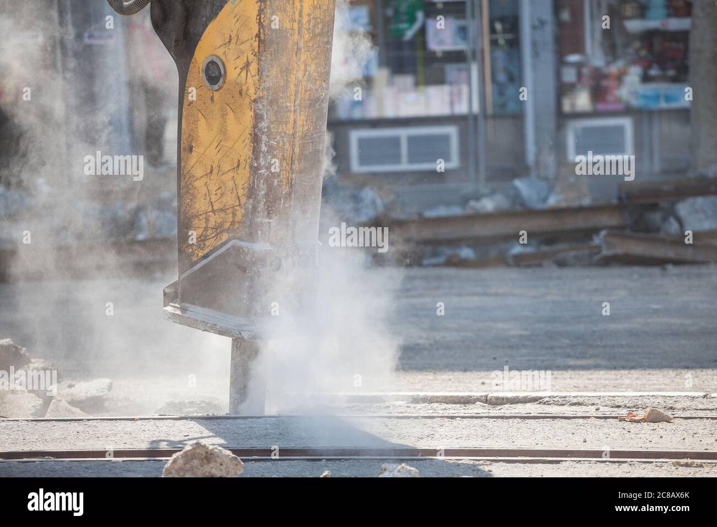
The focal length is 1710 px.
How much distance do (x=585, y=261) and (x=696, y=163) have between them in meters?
5.80

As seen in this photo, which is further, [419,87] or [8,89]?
[419,87]

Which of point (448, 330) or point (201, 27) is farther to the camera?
point (448, 330)

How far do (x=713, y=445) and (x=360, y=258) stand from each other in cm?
1228

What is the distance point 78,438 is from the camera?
7715 millimetres

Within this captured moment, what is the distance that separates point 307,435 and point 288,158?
126 cm

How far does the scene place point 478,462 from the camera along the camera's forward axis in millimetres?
6930

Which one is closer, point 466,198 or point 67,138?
point 67,138

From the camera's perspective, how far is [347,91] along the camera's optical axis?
25984 millimetres

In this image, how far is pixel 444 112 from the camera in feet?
89.3

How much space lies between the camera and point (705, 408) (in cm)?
854

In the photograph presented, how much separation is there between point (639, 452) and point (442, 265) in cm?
1379

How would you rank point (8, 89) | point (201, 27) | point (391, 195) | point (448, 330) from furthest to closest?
point (391, 195), point (8, 89), point (448, 330), point (201, 27)

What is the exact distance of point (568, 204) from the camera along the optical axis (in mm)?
23078

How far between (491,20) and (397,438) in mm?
19728

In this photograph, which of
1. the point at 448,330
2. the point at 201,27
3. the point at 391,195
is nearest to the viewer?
the point at 201,27

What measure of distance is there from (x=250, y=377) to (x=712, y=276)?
34.8ft

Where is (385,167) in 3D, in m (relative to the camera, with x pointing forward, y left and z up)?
(27.20, -0.43, 1.53)

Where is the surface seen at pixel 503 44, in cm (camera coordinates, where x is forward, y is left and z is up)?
(2687, -227, 344)

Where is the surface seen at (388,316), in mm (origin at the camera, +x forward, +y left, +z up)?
(15406, -270, -473)

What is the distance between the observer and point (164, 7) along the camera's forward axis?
791cm

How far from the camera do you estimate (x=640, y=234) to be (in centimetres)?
1989

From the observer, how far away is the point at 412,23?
26750 millimetres
